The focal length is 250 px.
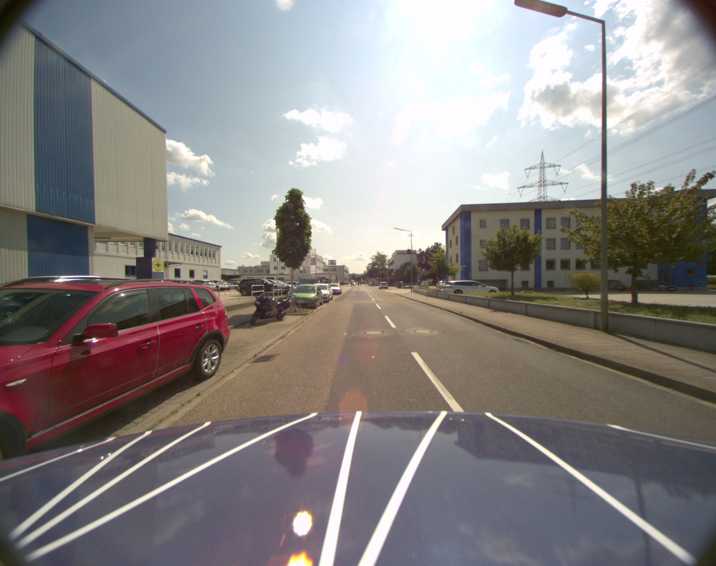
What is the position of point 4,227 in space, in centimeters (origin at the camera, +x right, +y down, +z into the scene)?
(-1203, -197, 851)

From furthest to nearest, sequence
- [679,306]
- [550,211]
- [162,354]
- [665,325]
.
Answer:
[550,211] → [679,306] → [665,325] → [162,354]

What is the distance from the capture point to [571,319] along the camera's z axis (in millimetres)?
7670

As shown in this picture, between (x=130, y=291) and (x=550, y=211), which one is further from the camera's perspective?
(x=550, y=211)

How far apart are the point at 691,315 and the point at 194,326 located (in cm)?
942

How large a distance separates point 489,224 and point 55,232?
42151 millimetres

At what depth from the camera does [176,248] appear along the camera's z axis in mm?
38001

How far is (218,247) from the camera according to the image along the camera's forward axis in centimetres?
4398

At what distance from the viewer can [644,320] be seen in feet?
19.6

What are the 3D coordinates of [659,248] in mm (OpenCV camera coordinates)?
(9834, -1212, 8235)

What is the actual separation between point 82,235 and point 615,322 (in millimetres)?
19467

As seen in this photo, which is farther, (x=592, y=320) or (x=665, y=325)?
(x=592, y=320)

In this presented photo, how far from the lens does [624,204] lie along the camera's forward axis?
8.80m

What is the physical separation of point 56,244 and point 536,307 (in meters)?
19.0

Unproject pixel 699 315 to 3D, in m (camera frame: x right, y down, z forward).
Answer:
(6.76, 0.59, 4.99)

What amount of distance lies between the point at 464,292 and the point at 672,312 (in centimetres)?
1114

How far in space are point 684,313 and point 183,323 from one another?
9.43 meters

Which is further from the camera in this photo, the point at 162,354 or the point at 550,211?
the point at 550,211

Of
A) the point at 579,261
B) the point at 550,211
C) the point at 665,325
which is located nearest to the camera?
the point at 665,325

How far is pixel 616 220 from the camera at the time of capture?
917cm

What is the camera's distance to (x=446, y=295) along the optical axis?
18791mm

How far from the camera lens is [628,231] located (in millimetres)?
8564

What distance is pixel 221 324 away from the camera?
473 cm
